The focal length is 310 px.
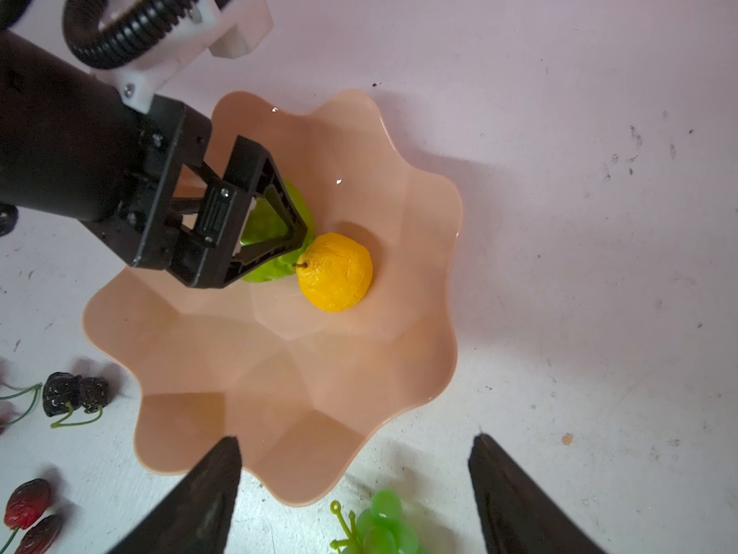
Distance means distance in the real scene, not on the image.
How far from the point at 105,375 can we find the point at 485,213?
0.35 m

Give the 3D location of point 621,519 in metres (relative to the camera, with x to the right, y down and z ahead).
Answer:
(0.158, 0.142, 0.201)

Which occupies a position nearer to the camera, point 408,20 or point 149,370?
point 149,370

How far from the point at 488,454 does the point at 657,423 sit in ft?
0.66

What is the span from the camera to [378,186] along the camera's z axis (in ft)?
0.74

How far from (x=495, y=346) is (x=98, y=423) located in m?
0.33

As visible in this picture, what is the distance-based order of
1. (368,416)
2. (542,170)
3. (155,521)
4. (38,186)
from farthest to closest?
1. (542,170)
2. (368,416)
3. (38,186)
4. (155,521)

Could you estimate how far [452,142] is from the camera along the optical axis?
0.27m

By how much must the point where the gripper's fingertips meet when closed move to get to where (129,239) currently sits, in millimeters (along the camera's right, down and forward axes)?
(-95, -65, 30)

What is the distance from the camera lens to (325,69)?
0.30 metres

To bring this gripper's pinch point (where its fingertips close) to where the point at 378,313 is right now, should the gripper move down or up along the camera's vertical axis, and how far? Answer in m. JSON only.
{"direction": "up", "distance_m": 0.025}

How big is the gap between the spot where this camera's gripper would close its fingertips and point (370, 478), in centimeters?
15.2

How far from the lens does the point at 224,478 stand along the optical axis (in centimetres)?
7.8

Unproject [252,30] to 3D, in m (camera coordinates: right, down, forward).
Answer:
(-0.058, -0.115, 0.151)

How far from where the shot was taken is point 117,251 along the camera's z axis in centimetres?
12.7

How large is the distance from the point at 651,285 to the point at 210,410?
32.0cm

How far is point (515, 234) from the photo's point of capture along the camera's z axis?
24.7 cm

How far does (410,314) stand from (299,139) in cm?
15.2

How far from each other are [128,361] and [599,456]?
12.68 inches

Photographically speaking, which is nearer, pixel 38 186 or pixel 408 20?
pixel 38 186

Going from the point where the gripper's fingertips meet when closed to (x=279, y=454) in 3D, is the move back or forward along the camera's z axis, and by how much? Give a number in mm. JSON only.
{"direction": "forward", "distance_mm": 91}

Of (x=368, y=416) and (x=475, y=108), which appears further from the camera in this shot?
(x=475, y=108)

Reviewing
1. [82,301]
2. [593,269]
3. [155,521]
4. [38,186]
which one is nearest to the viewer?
[155,521]

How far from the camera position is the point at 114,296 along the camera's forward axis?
0.701ft

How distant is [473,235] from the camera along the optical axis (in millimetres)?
251

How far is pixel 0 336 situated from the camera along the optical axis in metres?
0.28

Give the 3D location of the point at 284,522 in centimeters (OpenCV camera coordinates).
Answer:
(-6.1, 16.5, 22.1)
